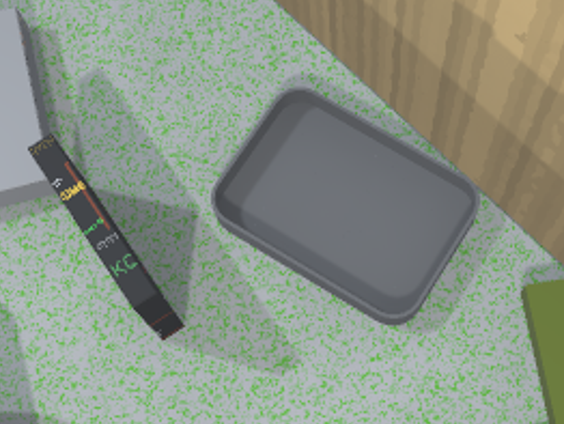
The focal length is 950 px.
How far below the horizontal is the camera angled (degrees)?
About 69 degrees.
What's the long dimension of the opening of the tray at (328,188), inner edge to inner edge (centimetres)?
About 12.2 cm.
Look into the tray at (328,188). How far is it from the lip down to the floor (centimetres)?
About 1.4 cm.
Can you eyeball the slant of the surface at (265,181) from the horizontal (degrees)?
About 0 degrees.
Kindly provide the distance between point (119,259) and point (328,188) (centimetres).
About 13.1 cm.
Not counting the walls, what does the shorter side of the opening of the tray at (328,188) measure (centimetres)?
About 8.5 cm.
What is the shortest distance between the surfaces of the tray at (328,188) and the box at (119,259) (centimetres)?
About 4.6 cm.
